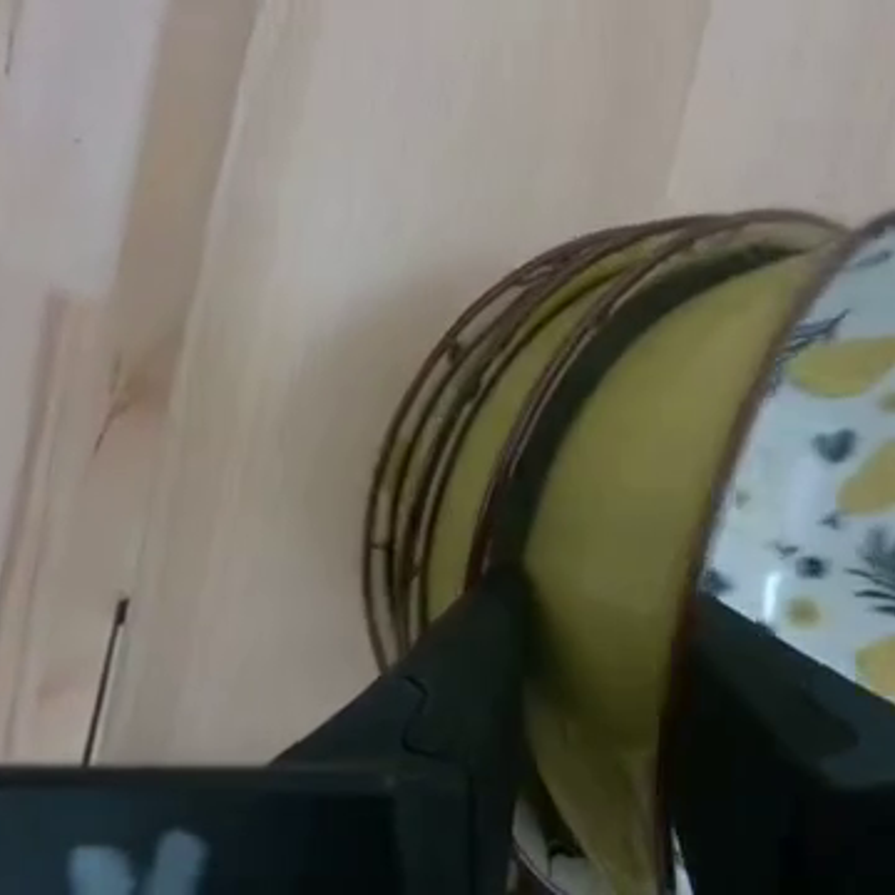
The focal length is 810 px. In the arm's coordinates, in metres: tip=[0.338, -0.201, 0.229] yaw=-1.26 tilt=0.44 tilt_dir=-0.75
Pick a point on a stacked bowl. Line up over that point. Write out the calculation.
Stacked bowl: pixel (699, 473)
Going straight down, the gripper lands at: (307, 418)
Gap right in the picture ≈ 0.000 m
Gap up in the picture ≈ 0.020 m (measured parallel to the ground, though from here the point appears below the landing spot)
Picture right, in the arm's axes = (cos(yaw), sin(yaw)) = (cos(-1.26), sin(-1.26)) = (0.306, -0.952)
Picture up, in the arm's axes = (-sin(yaw), cos(yaw)) = (0.952, 0.306)
Move = gap right × picture right + gap up × picture up = 0.000 × (0.306, -0.952) + 0.020 × (0.952, 0.306) = (0.019, 0.006) m
Target = tip + move = (0.338, -0.201) + (0.019, 0.006) = (0.357, -0.195) m
Distance to move = √(0.019² + 0.006²) = 0.01992 m
Lined up already (within 0.02 m)? 0.01992 < 0.02, so yes
